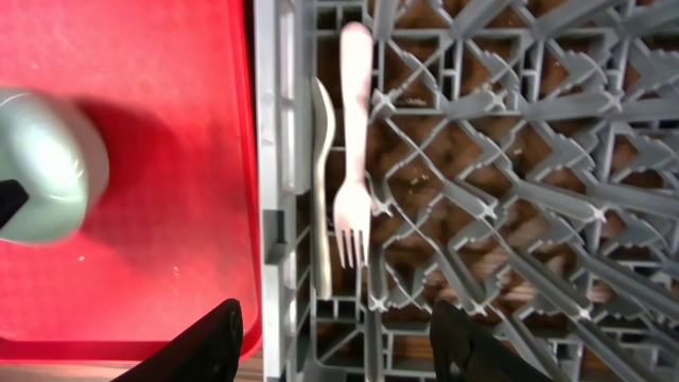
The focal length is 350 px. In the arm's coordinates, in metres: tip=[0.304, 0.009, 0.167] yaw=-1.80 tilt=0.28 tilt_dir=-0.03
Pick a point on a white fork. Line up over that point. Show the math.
White fork: pixel (352, 200)
Where the gripper would land: (348, 212)
Offset right in the image ≈ 0.002 m
Offset up in the image ≈ 0.008 m
Image right, in the arm's axes = (cos(yaw), sin(yaw)) = (cos(-1.80), sin(-1.80)) = (-0.227, -0.974)
Image up, in the arm's axes = (-sin(yaw), cos(yaw)) = (0.974, -0.227)
Move = offset right · image right + offset up · image up = 0.002 · (-0.227, -0.974) + 0.008 · (0.974, -0.227) = (0.007, -0.004) m
New position = tip + move = (0.304, 0.009) + (0.007, -0.004) = (0.311, 0.005) m
Length of the move = √(0.007² + (-0.004)²) = 0.008 m
Lined up to begin with (within 0.02 m)? 0.008 < 0.02, so yes
